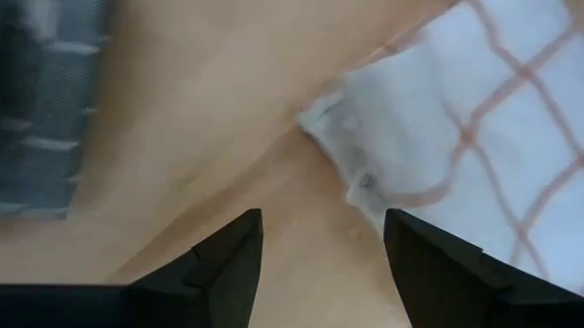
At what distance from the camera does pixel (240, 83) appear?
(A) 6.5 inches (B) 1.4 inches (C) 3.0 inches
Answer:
A
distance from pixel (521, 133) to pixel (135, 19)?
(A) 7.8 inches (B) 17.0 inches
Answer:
A
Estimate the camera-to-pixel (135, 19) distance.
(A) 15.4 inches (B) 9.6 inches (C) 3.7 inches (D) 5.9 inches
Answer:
D
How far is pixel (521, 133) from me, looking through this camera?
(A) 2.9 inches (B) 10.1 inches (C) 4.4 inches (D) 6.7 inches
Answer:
D
